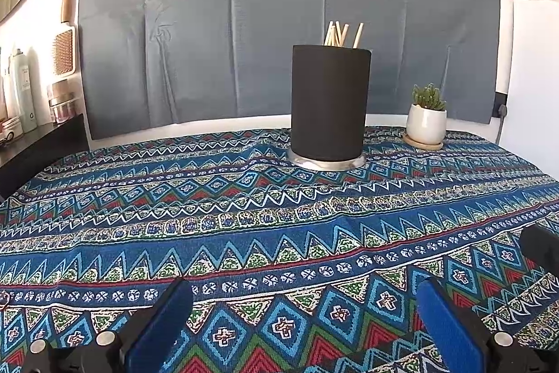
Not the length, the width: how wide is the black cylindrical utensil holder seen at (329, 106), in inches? 4 inches
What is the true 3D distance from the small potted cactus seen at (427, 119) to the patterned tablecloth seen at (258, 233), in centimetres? 38 centimetres
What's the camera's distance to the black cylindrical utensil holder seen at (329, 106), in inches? 13 inches
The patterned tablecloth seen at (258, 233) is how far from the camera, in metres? 0.24 metres
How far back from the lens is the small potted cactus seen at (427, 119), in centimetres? 46 centimetres
